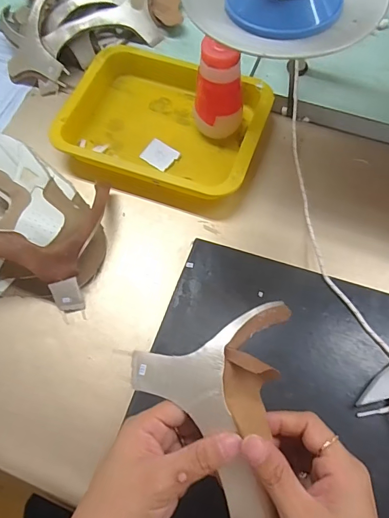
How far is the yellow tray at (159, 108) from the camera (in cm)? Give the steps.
Endpoints: (71, 94), (256, 150)
Actual size ≈ 25.9 cm
Size in pixels = √((256 − 71)² + (150 − 94)²) = 193 px
Focal length ≈ 410 px
Depth = focal length × actual size / size in pixels = 410 × 25.9 / 193 = 55.0 cm
